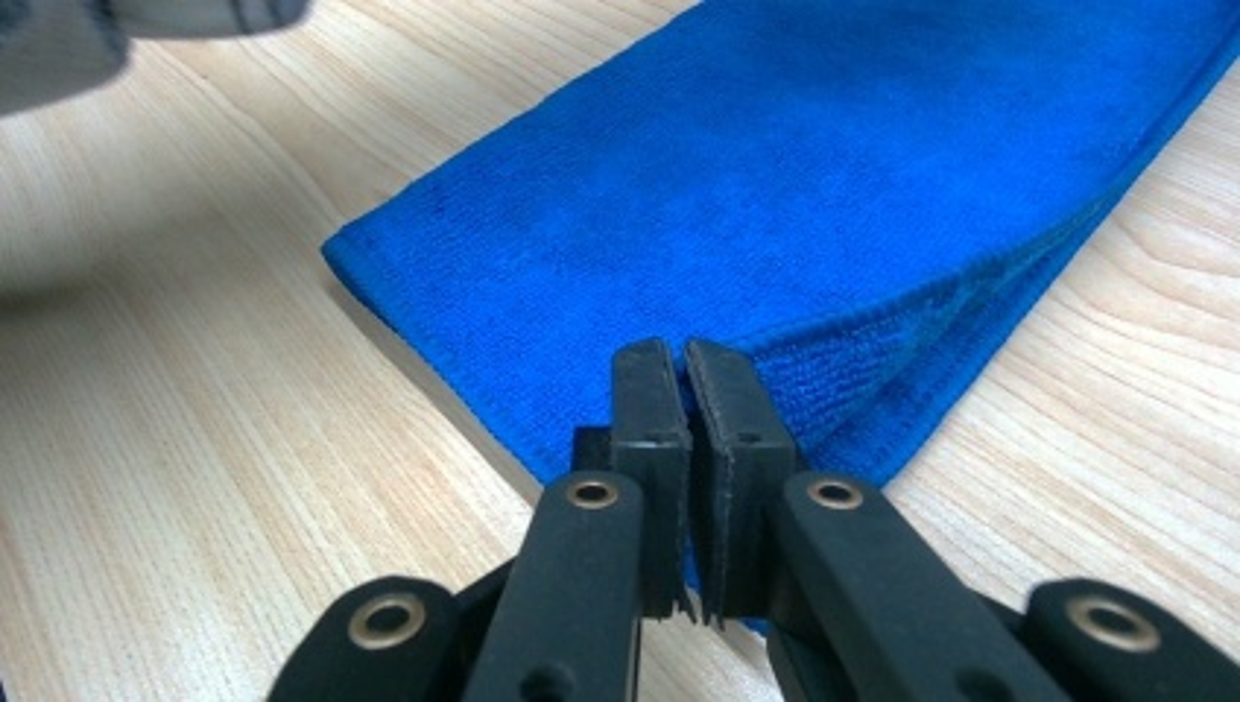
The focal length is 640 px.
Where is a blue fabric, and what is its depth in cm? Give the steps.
Location: (811, 188)
Opposite edges: (329, 241), (1080, 241)
Apparent size = 1080 - 329 = 751 px
Real size ≈ 20.1 cm
Depth = focal length × real size / apparent size = 640 × 20.1 / 751 = 17.1 cm
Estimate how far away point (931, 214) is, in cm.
16.9
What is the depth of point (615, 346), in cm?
15.4
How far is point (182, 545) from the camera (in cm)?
14.0
